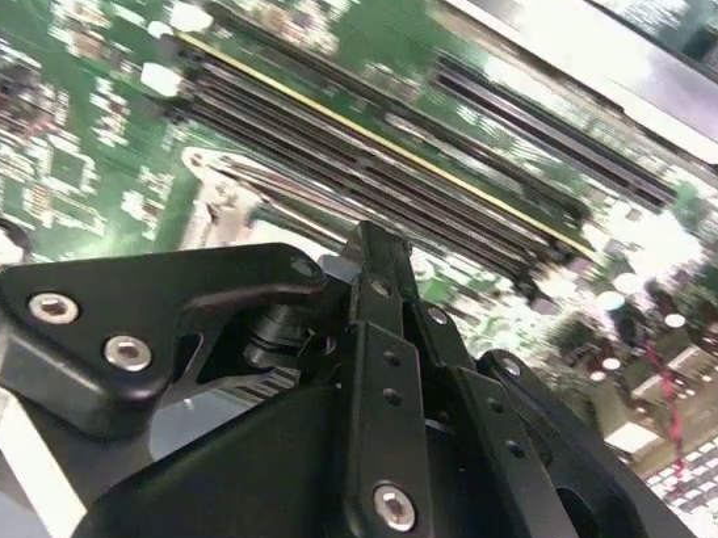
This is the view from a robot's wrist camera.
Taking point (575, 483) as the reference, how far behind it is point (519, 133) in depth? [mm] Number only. 68
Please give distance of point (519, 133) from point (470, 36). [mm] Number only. 33
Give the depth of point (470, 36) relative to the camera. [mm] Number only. 159
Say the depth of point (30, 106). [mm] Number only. 185
